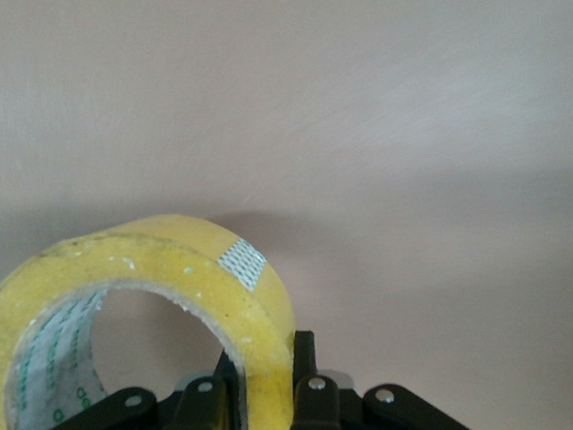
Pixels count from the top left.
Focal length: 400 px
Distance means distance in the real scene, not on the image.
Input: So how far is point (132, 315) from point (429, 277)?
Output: That's roughly 16.9 cm.
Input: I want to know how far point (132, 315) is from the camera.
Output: Approximately 22.4 cm.
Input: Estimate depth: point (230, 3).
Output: 20.8 cm from the camera.
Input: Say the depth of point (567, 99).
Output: 22.1 cm from the camera.
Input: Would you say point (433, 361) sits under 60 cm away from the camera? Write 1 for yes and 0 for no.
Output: 1
